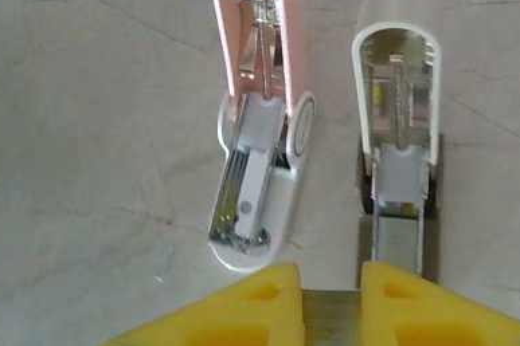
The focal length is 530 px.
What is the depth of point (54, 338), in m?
0.20
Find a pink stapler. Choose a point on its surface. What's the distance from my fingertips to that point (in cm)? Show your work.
Where the fingertips would meet: at (327, 294), depth: about 9.3 cm
Pink stapler: at (266, 107), depth: about 17.8 cm
Ahead = object depth - fingertip depth = 17.8 - 9.3 = 8.5 cm
Right of the fingertips: about -1.9 cm
Down from the fingertips: about -3.1 cm
Straight-line distance = sqrt(ahead^2 + right^2 + down^2) = sqrt(8.5^2 + (-1.9)^2 + (-3.1)^2) = 9.2 cm
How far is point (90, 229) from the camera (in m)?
0.20
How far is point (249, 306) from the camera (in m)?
0.07
